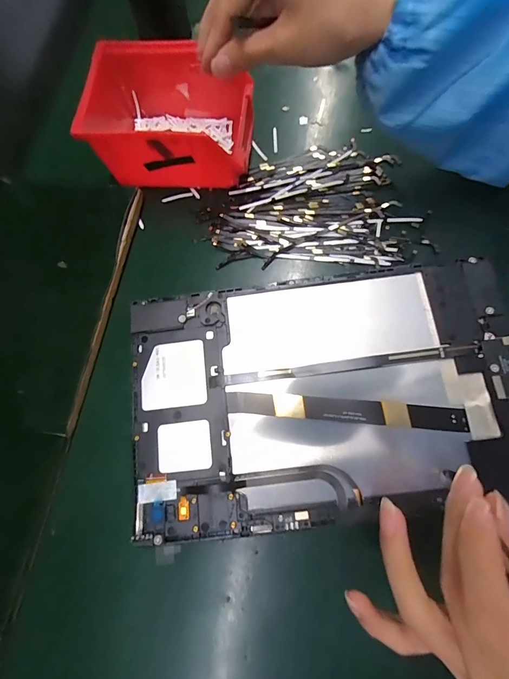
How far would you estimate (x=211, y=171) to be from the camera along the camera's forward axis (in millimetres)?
307

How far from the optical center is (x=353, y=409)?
0.198m

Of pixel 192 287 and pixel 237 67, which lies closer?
pixel 237 67

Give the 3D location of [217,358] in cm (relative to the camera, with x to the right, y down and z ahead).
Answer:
(-2.4, 1.2, 21.2)

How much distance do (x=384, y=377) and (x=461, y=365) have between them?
0.047 metres

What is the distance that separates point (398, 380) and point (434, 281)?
0.070 meters

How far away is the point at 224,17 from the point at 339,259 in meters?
0.189

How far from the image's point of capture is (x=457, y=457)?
0.191 metres

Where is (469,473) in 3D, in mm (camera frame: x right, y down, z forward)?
(99, 62, 152)

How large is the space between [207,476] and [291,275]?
188 mm

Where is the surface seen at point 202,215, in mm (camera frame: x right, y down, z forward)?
(-51, -121, 322)

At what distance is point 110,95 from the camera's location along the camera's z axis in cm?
33.0

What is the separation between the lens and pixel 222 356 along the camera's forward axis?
21.3 cm

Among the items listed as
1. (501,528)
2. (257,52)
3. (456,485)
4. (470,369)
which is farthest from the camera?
(257,52)

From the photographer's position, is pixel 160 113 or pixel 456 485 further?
pixel 160 113

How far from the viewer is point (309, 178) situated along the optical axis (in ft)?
1.058

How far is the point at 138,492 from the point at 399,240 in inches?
11.37

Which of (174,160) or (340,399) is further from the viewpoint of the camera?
(174,160)

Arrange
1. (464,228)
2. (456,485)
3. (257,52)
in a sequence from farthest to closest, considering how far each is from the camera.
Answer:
(464,228)
(257,52)
(456,485)

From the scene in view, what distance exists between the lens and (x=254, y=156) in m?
0.339

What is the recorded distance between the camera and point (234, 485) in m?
0.191

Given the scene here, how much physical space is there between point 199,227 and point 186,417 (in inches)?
7.75

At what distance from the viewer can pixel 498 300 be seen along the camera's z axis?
211 millimetres
